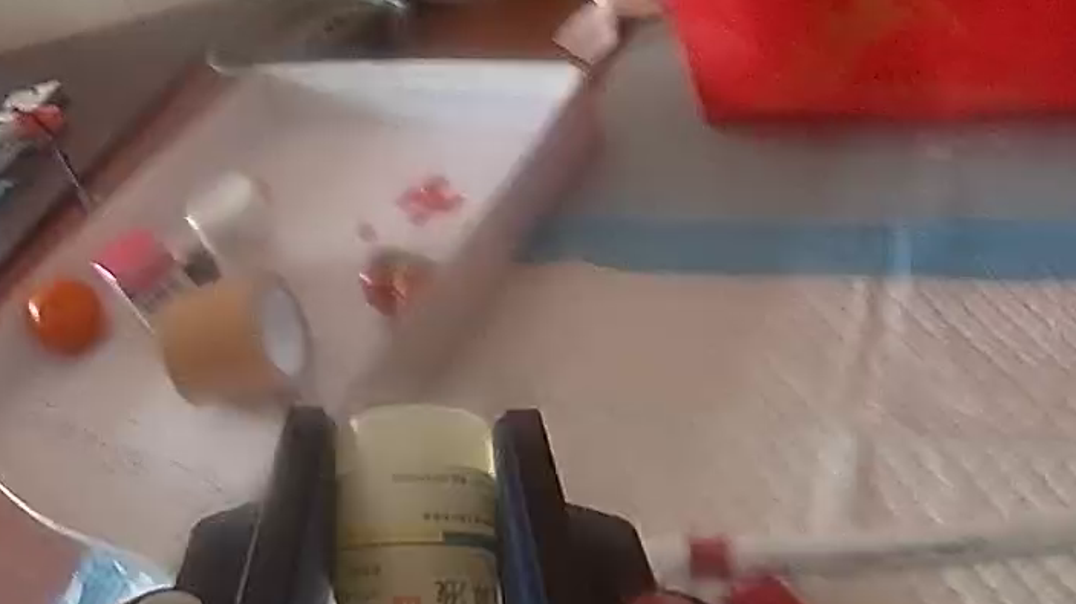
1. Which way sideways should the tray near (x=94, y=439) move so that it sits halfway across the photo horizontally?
right
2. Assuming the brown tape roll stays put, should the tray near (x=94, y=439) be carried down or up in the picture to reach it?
up
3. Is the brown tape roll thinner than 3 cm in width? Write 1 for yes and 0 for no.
0
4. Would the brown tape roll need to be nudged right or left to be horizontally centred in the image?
right
